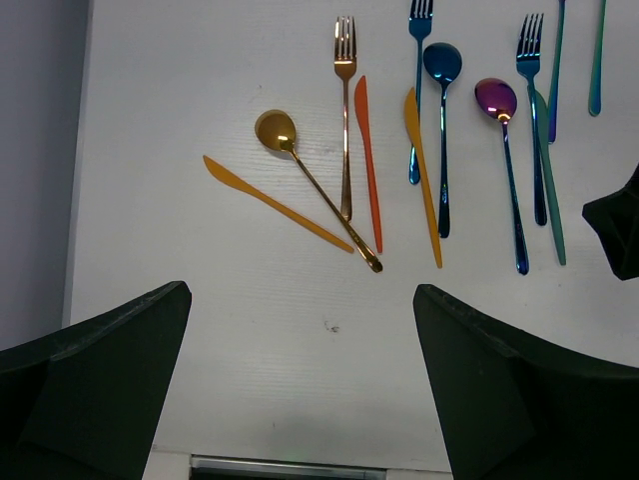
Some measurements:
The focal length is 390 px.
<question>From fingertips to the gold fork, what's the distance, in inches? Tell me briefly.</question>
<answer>The straight-line distance between the gripper tips and the gold fork is 14.3 inches.</answer>
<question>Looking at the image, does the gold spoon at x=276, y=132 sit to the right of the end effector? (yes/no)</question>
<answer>no</answer>
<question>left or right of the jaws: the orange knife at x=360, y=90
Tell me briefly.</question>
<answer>Relative to the gripper, the orange knife at x=360, y=90 is on the right.</answer>
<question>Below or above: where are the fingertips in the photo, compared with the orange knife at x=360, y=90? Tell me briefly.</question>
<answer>The fingertips appear below the orange knife at x=360, y=90 in the photo.</answer>
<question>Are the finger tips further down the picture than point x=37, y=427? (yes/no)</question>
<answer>No.</answer>
